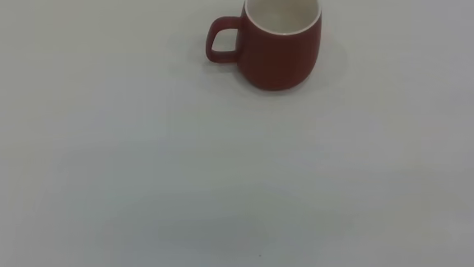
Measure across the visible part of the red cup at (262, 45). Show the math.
Real span ≈ 12.0 cm
Edge pixels: (206, 45), (318, 45)
Apparent span = 318 - 206 = 112 px
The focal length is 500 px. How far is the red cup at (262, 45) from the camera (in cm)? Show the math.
Depth = focal length · real span / apparent span = 500 · 12.0 / 112 = 53.6 cm
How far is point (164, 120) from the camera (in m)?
0.547
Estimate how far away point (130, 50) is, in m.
0.589
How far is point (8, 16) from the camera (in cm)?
61.3
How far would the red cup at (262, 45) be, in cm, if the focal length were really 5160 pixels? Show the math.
Depth = focal length · real span / apparent span = 5160 · 12.0 / 112 = 552.9 cm
